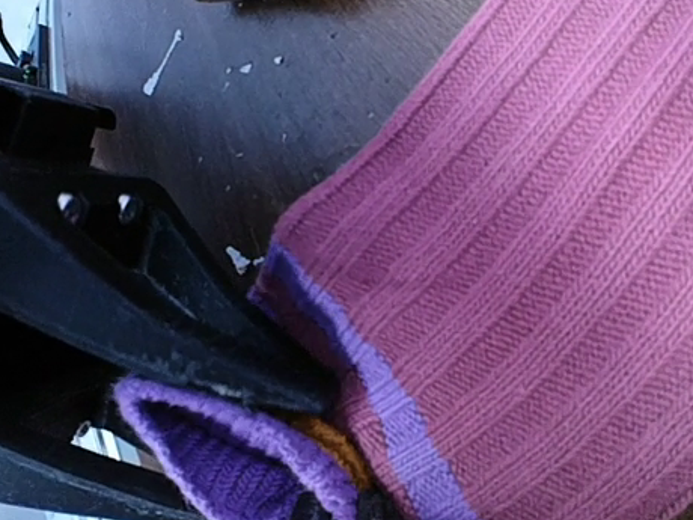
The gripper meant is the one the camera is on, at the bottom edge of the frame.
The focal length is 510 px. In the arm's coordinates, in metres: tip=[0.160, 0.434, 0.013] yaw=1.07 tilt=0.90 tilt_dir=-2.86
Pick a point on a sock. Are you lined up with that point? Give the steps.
Sock: at (550, 282)
Going straight down, the gripper lands at: (346, 516)
Error right in the image ≈ 0.041 m
Error up in the image ≈ 0.044 m
Image right, in the arm's axes = (cos(yaw), sin(yaw)) = (cos(1.07), sin(1.07)) = (0.480, 0.877)
Image up, in the arm's axes = (-sin(yaw), cos(yaw)) = (-0.877, 0.480)
Move = error right * image right + error up * image up = 0.041 * (0.480, 0.877) + 0.044 * (-0.877, 0.480) = (-0.019, 0.057) m
Target = tip + move = (0.160, 0.434) + (-0.019, 0.057) = (0.141, 0.491) m
Distance to move = sqrt((-0.019)^2 + 0.057^2) = 0.060 m
Lined up (within 0.02 m)? 0.060 >= 0.02, so no
